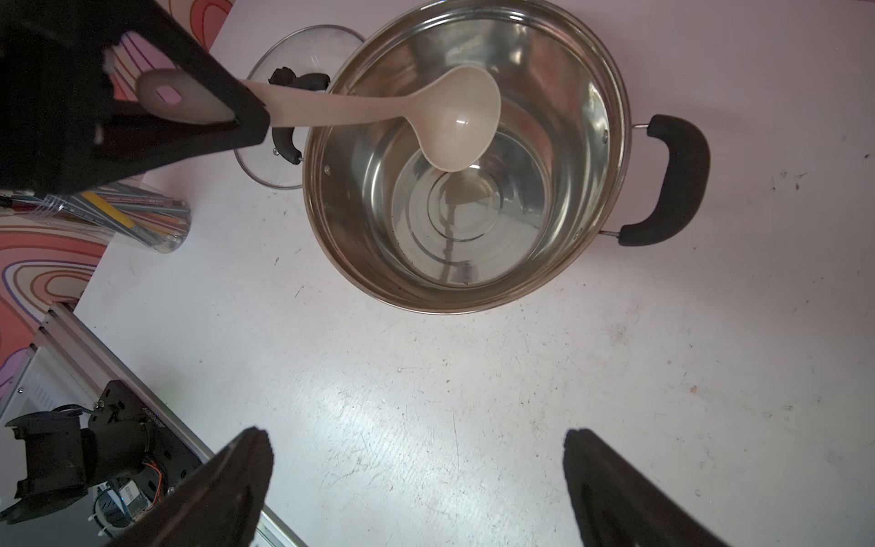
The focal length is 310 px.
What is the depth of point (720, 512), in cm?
25.2
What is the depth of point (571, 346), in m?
0.303
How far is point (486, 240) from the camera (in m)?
0.349
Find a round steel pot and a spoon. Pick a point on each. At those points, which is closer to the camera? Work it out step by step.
Round steel pot: at (442, 242), depth: about 36.1 cm
Spoon: at (451, 112), depth: about 30.4 cm
Depths: 30.4 < 36.1
Closer: spoon
